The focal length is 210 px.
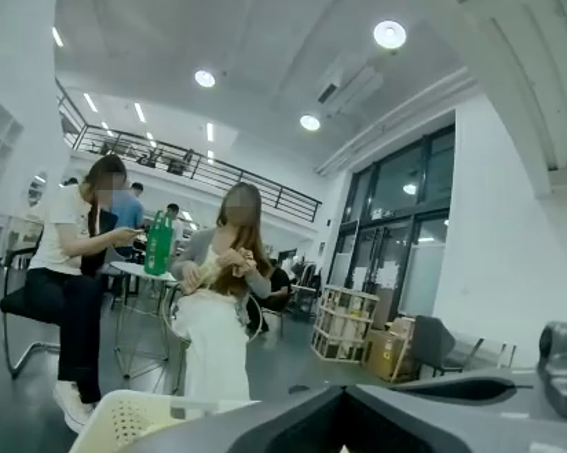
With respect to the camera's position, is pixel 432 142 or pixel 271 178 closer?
pixel 432 142

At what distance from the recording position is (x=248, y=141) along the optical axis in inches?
262.45

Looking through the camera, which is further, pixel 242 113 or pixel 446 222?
pixel 242 113

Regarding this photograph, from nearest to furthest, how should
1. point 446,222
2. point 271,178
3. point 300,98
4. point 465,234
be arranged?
point 465,234 < point 446,222 < point 300,98 < point 271,178

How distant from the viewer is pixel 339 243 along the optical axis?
5.436 metres

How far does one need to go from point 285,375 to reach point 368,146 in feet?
17.484

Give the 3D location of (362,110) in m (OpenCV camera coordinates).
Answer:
(1.721, -2.872, 4.692)

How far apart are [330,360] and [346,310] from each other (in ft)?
2.057

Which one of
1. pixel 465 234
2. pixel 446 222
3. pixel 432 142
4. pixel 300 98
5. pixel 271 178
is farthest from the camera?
pixel 271 178

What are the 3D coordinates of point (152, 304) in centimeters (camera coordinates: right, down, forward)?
(-194.2, 99.9, 275.4)

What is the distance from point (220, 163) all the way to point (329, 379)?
6.117 m

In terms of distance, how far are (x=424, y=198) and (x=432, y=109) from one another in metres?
1.860

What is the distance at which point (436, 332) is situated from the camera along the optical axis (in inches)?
45.50

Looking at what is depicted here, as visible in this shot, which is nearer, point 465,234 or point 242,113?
point 465,234

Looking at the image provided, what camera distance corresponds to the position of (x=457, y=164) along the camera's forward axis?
244.6 centimetres

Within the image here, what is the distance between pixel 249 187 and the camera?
120.5 centimetres

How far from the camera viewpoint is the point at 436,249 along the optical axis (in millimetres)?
2639

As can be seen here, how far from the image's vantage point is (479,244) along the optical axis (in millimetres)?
1759

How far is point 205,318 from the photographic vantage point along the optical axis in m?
0.715

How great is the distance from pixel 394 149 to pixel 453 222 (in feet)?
9.509

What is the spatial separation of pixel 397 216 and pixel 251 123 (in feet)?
16.276

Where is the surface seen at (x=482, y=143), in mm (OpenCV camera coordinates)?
(2630, -1391, 2122)

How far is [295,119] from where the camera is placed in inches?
225.72
